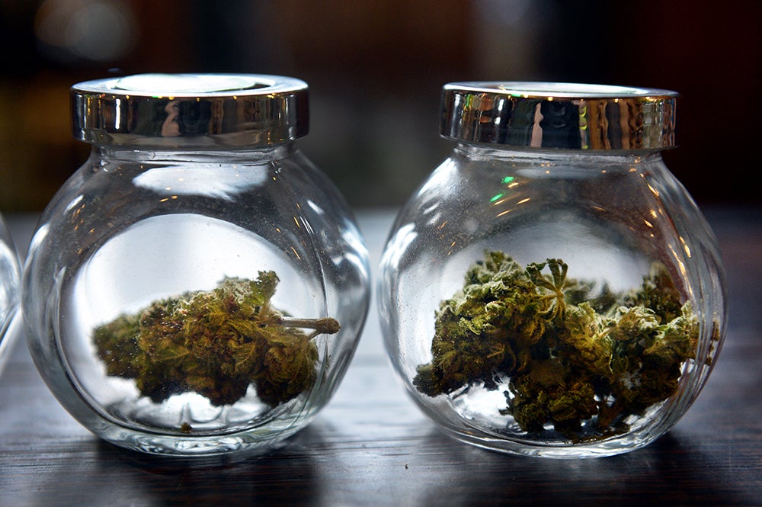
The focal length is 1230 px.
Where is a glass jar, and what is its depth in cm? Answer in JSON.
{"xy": [193, 267], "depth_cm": 23.0}
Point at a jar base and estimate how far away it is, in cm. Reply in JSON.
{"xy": [550, 448], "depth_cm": 24.2}
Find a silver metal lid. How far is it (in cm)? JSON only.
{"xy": [558, 116], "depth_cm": 22.9}
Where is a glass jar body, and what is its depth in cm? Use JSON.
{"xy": [546, 238], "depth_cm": 23.5}
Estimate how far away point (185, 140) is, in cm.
23.0
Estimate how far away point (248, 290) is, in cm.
23.1
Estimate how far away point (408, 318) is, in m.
0.244
